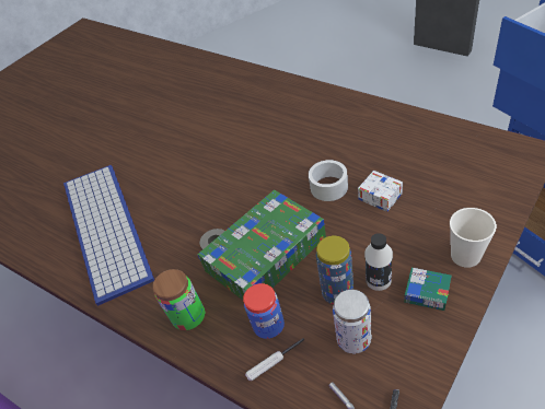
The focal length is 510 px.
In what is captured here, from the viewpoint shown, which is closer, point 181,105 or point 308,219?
point 308,219

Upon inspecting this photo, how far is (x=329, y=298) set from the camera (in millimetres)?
1003

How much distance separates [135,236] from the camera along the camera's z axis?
1.228 meters

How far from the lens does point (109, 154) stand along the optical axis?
1482 millimetres

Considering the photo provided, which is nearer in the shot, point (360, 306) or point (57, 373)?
point (360, 306)

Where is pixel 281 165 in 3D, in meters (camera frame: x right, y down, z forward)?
(0.027, -0.099, 1.339)

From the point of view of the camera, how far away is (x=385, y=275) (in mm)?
990

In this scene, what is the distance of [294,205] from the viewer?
3.754ft

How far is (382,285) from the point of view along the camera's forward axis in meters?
1.015

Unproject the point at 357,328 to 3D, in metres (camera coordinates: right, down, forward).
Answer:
(0.150, 0.219, 0.865)

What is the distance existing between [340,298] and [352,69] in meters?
2.079

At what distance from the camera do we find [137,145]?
4.889 feet

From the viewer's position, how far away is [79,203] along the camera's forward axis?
52.52 inches

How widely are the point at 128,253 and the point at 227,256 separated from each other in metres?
0.262

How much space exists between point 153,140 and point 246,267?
61.5 centimetres

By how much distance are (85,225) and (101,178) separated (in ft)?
0.543
